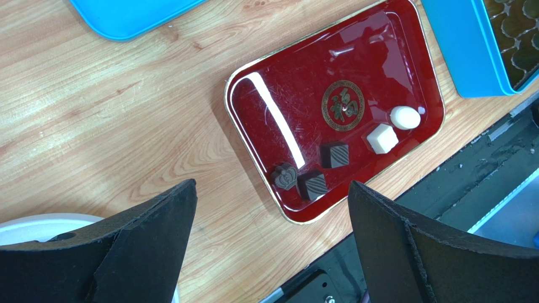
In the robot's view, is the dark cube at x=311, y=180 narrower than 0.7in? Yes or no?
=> No
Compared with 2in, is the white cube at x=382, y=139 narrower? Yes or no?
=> Yes
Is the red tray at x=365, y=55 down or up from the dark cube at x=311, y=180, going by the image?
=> up
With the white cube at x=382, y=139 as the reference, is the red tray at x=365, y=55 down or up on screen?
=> up
